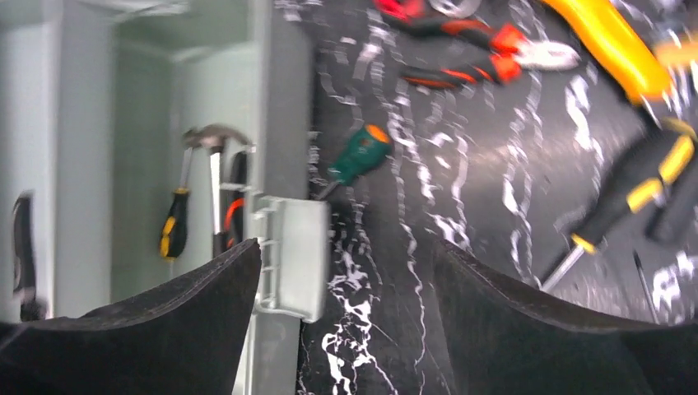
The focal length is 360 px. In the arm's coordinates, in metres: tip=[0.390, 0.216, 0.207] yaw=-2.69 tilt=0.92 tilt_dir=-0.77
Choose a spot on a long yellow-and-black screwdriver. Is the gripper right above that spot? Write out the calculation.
Long yellow-and-black screwdriver: pixel (648, 169)
Going straight down, the gripper lands at: (431, 217)
Offset right in the picture ~ 0.152 m
Offset up in the picture ~ 0.039 m
Picture right, in the arm's axes = (cos(yaw), sin(yaw)) = (cos(-2.69), sin(-2.69)) = (-0.900, -0.436)
Picture up, in the arm's axes = (-sin(yaw), cos(yaw)) = (0.436, -0.900)
Move = offset right * picture right + offset up * picture up = 0.152 * (-0.900, -0.436) + 0.039 * (0.436, -0.900) = (-0.120, -0.101) m
New position = tip + move = (0.390, 0.216) + (-0.120, -0.101) = (0.270, 0.115) m
Length of the move = sqrt((-0.120)**2 + (-0.101)**2) = 0.157 m
Lined up (within 0.02 m)? 0.157 >= 0.02, so no
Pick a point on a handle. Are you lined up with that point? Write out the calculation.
Handle: pixel (616, 47)
Going straight down, the gripper lands at: (431, 217)
Offset right in the picture ~ 0.134 m
Offset up in the picture ~ 0.126 m
Picture right, in the arm's axes = (cos(yaw), sin(yaw)) = (cos(-2.69), sin(-2.69)) = (-0.900, -0.436)
Picture up, in the arm's axes = (-sin(yaw), cos(yaw)) = (0.436, -0.900)
Move = offset right * picture right + offset up * picture up = 0.134 * (-0.900, -0.436) + 0.126 * (0.436, -0.900) = (-0.066, -0.172) m
New position = tip + move = (0.390, 0.216) + (-0.066, -0.172) = (0.324, 0.044) m
Length of the move = sqrt((-0.066)**2 + (-0.172)**2) = 0.184 m
Lined up (within 0.02 m)? 0.184 >= 0.02, so no
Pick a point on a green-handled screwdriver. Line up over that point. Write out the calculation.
Green-handled screwdriver: pixel (362, 156)
Going straight down, the gripper lands at: (431, 217)
Offset right in the picture ~ -0.054 m
Offset up in the picture ~ 0.054 m
Picture right, in the arm's axes = (cos(yaw), sin(yaw)) = (cos(-2.69), sin(-2.69)) = (-0.900, -0.436)
Picture up, in the arm's axes = (-sin(yaw), cos(yaw)) = (0.436, -0.900)
Move = offset right * picture right + offset up * picture up = -0.054 * (-0.900, -0.436) + 0.054 * (0.436, -0.900) = (0.072, -0.025) m
New position = tip + move = (0.390, 0.216) + (0.072, -0.025) = (0.462, 0.191) m
Length of the move = sqrt(0.072**2 + (-0.025)**2) = 0.076 m
Already lined up (within 0.02 m)? 0.076 >= 0.02, so no
